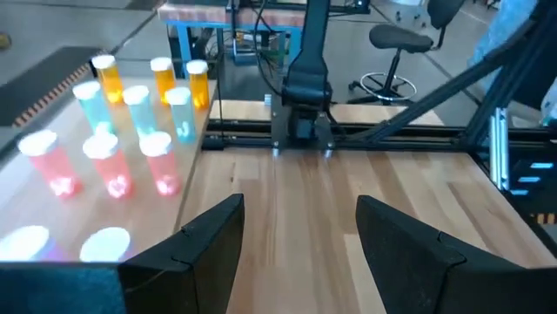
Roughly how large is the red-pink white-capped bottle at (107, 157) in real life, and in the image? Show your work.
Actual size: about 6.4 cm
Opposite edges: (94, 135), (129, 192)
Size in the image = sqrt((129 - 94)^2 + (192 - 135)^2) = 67 px
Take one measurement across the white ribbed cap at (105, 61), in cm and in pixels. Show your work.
Actual size: about 3.2 cm
Opposite edges: (91, 61), (115, 61)
Size in the image = 115 - 91 = 24 px
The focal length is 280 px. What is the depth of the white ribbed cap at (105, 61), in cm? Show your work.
Distance = focal length * actual size / size in the image = 280 * 3.2 / 24 = 37.3 cm
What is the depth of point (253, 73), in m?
2.631
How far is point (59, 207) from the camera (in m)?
0.263
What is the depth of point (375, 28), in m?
2.185
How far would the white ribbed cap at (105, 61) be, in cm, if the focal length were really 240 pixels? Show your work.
Distance = focal length * actual size / size in the image = 240 * 3.2 / 24 = 32.0 cm
